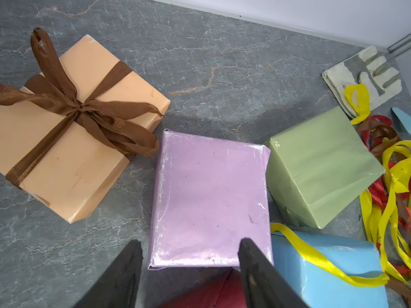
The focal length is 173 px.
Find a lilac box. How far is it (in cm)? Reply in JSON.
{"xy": [207, 196], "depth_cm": 18.8}
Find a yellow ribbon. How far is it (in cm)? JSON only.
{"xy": [317, 256], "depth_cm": 19.6}
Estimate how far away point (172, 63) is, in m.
0.318
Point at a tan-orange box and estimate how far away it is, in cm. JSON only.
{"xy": [70, 160], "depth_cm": 18.0}
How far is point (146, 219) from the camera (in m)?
0.242
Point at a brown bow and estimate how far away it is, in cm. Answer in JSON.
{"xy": [79, 106], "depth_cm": 18.6}
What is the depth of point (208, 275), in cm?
24.3
